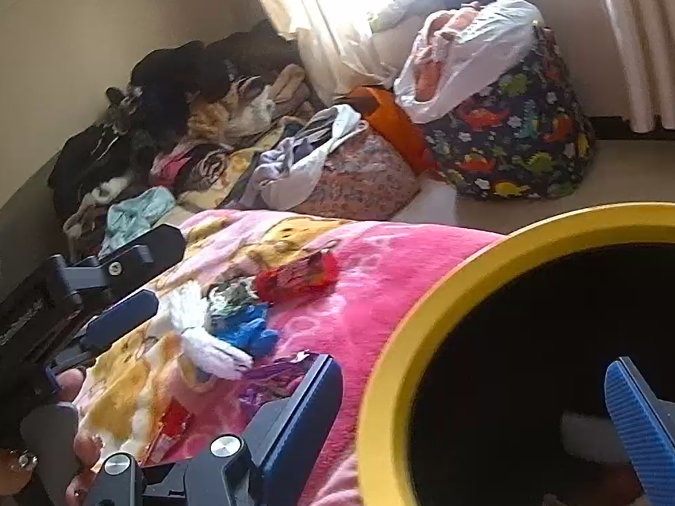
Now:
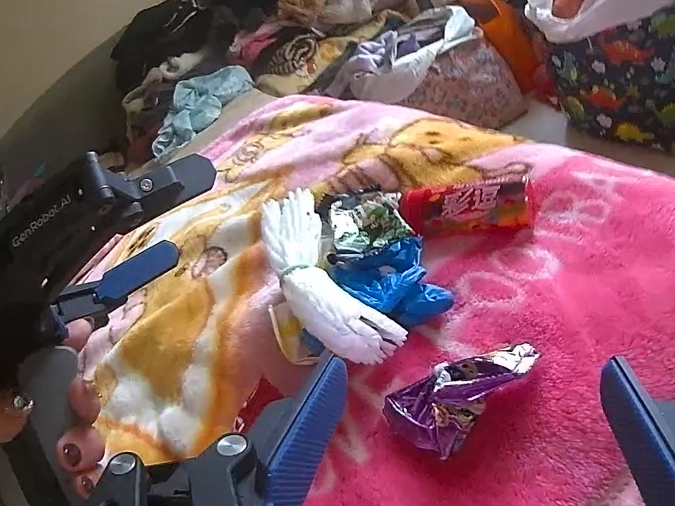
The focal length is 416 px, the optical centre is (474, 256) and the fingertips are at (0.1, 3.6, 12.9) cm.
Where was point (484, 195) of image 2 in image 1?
[300, 266]
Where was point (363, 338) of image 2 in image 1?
[222, 361]
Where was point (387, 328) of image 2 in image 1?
[240, 357]
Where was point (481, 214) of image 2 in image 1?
[300, 280]
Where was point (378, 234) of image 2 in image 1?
[237, 303]
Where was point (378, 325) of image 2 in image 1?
[235, 356]
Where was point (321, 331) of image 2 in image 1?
[200, 360]
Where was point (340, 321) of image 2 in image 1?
[213, 356]
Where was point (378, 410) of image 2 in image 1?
[237, 407]
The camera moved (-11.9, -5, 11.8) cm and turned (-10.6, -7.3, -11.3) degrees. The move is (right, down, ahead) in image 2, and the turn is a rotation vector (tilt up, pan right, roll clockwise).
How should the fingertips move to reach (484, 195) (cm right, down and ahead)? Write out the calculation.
Same point in image 1: (300, 266)
Lens distortion: too large to triangulate
Depth ≈ 27.5 cm
Right of the camera = (x - centre x) * depth / focal length = (484 - 474) * 27.5 / 416 = 0.7 cm
Down from the camera = (y - centre y) * depth / focal length = (195 - 256) * 27.5 / 416 = -4.0 cm
From the fingertips = (right, down, depth) - fingertips = (0.7, -4.0, 27.5) - (0.1, 3.6, 12.9) = (0.6, -7.6, 14.6) cm
Would closing now pinch that exact spot? no
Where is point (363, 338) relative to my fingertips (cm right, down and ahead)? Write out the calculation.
Same point in image 1: (222, 361)
Lens distortion: too large to triangulate
Depth ≈ 19.7 cm
Right of the camera ≈ -5.5 cm
Down from the camera ≈ 4.1 cm
From the fingertips = (right, down, depth) - fingertips = (-5.5, 4.1, 19.7) - (0.1, 3.6, 12.9) = (-5.6, 0.5, 6.8) cm
Would closing now pinch that exact spot? no
